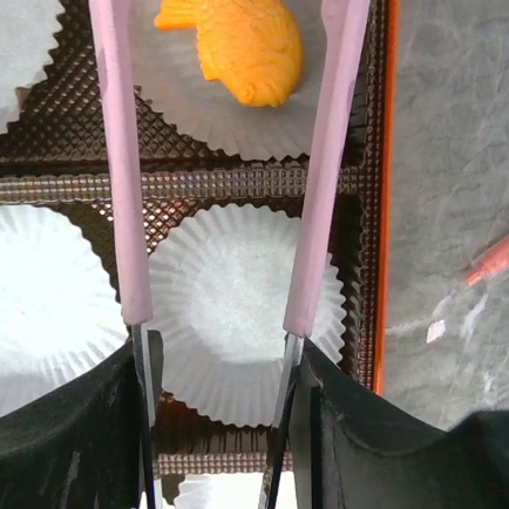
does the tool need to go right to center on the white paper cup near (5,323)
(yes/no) No.
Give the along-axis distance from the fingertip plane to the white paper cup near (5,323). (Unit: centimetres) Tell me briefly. 4.1 centimetres more.
